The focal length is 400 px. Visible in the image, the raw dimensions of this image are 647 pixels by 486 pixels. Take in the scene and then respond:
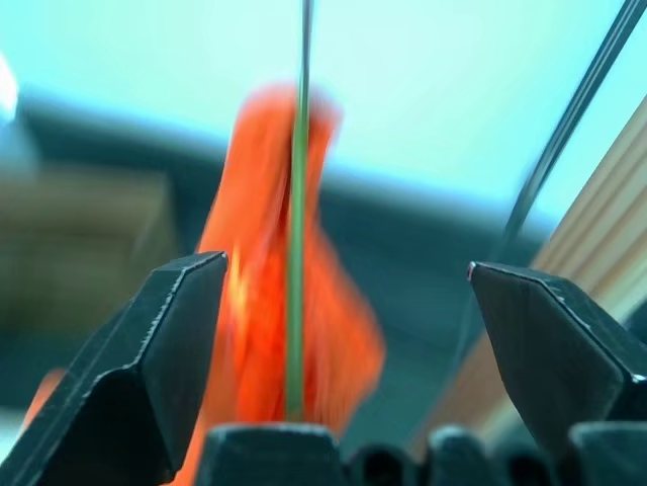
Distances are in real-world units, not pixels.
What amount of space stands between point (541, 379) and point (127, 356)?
0.07 meters

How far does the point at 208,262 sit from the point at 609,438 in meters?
0.08

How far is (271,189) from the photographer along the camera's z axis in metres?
0.13

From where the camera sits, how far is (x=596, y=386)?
6.2 cm

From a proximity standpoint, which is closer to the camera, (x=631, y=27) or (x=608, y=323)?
(x=608, y=323)

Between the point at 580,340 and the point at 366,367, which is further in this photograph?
the point at 366,367

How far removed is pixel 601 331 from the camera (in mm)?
67

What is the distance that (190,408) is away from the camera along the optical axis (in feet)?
0.25

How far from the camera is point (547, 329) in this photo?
73mm

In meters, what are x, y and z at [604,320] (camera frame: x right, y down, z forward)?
(0.051, 0.014, 0.070)

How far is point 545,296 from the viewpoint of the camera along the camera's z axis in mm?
76

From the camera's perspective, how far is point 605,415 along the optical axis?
0.06 metres

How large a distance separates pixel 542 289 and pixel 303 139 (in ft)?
0.27

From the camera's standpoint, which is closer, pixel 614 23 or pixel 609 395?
pixel 609 395

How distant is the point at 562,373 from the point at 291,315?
0.217 ft

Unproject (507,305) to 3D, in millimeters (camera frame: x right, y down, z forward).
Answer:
(42, 14, 89)

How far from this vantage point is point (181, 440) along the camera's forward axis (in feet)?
0.23

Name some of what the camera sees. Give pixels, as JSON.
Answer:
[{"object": "blurred shorts", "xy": [258, 223]}, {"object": "thin dark wire", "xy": [300, 203]}]
